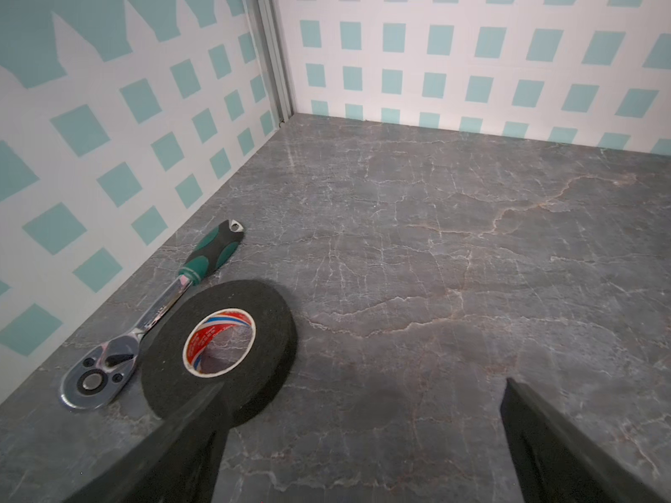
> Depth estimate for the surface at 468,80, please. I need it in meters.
Roughly 0.354 meters.
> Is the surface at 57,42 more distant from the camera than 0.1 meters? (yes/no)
Yes.
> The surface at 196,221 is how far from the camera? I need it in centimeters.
Roughly 29.9 centimeters.
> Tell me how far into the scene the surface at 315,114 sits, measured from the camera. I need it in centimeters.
Roughly 46.9 centimeters.
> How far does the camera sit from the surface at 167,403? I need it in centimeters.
Roughly 16.3 centimeters.
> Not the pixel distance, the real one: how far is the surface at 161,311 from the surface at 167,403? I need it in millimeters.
Roughly 67 millimeters.
